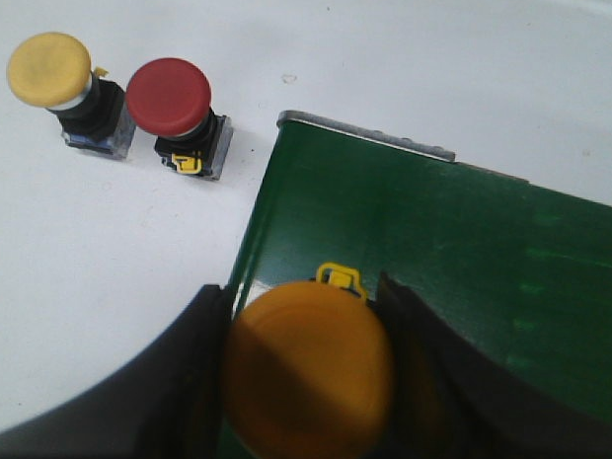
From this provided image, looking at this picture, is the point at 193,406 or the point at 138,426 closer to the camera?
the point at 138,426

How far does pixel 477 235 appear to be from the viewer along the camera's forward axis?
0.205m

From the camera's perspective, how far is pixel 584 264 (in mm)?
202

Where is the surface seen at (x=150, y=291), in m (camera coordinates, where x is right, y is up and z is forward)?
(-0.086, -0.034, 0.270)

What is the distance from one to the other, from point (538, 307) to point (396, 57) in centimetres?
17.4

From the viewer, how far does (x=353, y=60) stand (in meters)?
0.298

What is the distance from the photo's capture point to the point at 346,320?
0.107 metres

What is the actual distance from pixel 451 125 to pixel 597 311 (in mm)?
134

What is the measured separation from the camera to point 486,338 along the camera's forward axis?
0.197 m

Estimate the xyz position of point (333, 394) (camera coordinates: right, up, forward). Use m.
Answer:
(0.006, -0.034, 0.101)

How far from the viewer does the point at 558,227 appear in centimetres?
20.5

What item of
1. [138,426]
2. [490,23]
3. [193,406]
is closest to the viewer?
[138,426]

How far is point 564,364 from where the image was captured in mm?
195

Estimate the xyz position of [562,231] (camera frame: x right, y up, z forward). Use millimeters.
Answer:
(107, -1, 205)

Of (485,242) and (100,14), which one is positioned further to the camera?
(100,14)

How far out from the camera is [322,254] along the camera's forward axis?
204 mm

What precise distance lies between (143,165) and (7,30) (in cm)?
13.3

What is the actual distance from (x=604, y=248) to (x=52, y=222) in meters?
0.279

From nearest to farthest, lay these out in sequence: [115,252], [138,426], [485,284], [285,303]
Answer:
[138,426] → [285,303] → [485,284] → [115,252]

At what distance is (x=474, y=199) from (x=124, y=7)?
9.89 inches

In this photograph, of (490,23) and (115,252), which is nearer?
(115,252)

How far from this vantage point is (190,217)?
10.99 inches

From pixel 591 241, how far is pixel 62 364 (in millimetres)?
264
